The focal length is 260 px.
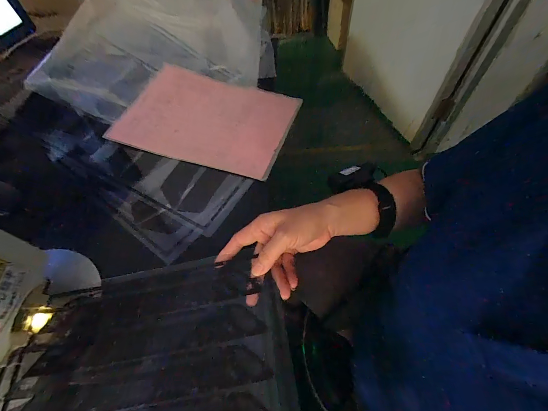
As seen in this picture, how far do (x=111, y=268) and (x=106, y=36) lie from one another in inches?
19.78

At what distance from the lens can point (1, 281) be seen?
0.768ft

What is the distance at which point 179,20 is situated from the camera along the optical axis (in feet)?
1.97

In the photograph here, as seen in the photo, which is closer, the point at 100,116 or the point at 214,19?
the point at 100,116

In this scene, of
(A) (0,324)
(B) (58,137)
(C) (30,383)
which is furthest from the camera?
(B) (58,137)

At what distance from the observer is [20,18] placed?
1.723 feet

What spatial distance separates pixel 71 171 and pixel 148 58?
0.29m

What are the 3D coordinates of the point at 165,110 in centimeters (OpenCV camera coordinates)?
(-20.3, -17.7, 48.5)

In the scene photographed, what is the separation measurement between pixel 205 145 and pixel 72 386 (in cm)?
35.0

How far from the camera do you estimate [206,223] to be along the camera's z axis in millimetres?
363

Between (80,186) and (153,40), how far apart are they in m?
0.36

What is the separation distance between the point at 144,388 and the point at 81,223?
254 mm

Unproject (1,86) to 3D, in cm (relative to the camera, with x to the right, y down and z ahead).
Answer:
(-61.9, -27.1, 59.1)

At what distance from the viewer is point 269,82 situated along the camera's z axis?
0.58 metres

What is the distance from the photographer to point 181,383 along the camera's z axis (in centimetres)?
26.3

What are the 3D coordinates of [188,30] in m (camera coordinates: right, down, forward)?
(-0.195, -0.402, 0.596)

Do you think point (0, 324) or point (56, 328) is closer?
point (0, 324)

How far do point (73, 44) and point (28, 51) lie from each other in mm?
189

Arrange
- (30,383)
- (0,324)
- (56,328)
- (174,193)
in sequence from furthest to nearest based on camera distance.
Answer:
(174,193), (56,328), (30,383), (0,324)

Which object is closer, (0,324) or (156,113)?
(0,324)

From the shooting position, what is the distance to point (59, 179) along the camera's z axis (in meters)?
0.43

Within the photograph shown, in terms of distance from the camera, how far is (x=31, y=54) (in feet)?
1.92

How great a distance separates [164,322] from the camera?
0.29 m
